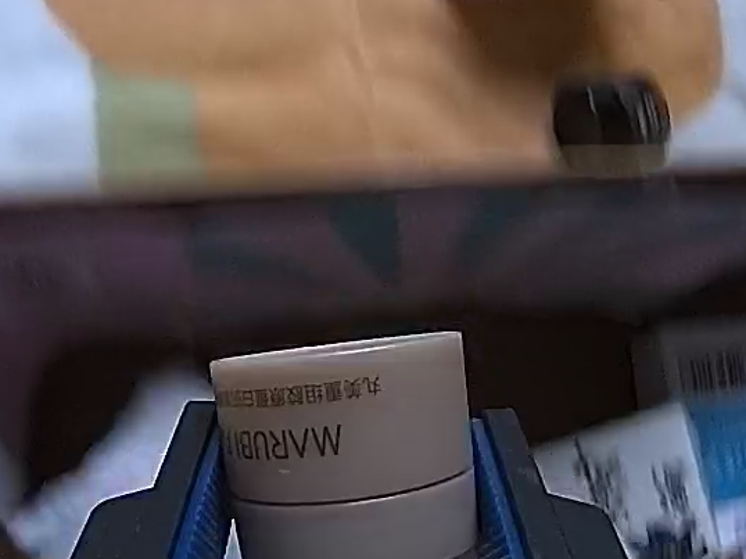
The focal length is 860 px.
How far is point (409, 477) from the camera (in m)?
0.111
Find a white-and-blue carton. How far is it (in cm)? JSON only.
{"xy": [710, 477], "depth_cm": 27.5}
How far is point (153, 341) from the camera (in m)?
0.261
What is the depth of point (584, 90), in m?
0.313
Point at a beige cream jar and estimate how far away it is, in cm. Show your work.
Pixel: (347, 455)
Endpoints: (227, 477), (473, 449)
Span in the image = √((473 − 227)² + (477 − 449)²) = 248 px
True span ≈ 3.4 cm
Distance = focal length × true span ÷ span in the image = 860 × 3.4 ÷ 248 = 11.8 cm
